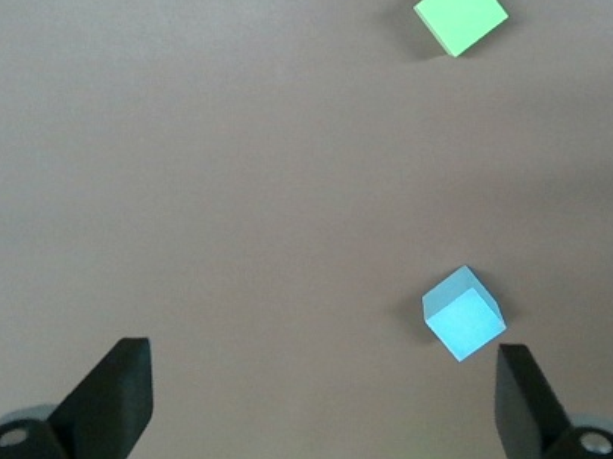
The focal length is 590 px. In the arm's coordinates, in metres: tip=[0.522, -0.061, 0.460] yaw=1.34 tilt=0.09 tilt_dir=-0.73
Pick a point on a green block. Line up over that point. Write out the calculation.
Green block: at (459, 12)
Going straight down, the gripper lands at: (371, 138)
Gap right in the image ≈ 0.085 m
Gap up in the image ≈ 0.124 m
Image right, in the arm's axes = (cos(yaw), sin(yaw)) = (cos(1.34), sin(1.34)) = (0.229, 0.973)
Image up, in the arm's axes = (-sin(yaw), cos(yaw)) = (-0.973, 0.229)
Move = gap right × image right + gap up × image up = 0.085 × (0.229, 0.973) + 0.124 × (-0.973, 0.229) = (-0.101, 0.111) m
New position = tip + move = (0.522, -0.061) + (-0.101, 0.111) = (0.421, 0.050) m
Length of the move = √((-0.101)² + 0.111²) = 0.150 m
Lined up before moving (within 0.02 m)? 0.150 ≥ 0.02, so no
